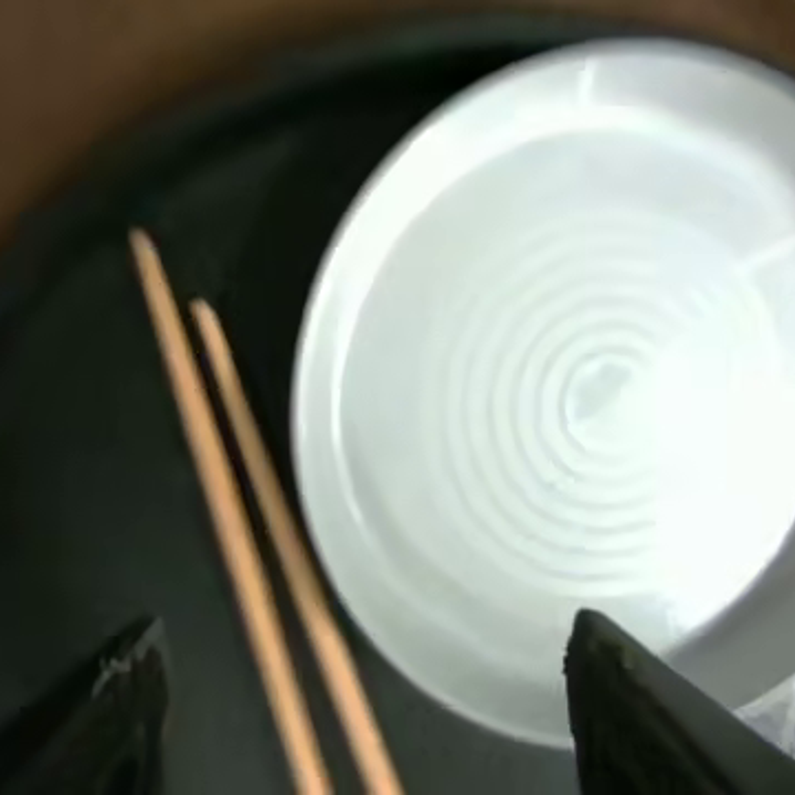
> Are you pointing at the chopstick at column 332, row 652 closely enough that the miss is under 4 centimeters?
Nope
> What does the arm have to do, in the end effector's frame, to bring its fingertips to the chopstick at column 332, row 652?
1.1 centimeters to the left; 7.7 centimeters down; 7.6 centimeters forward
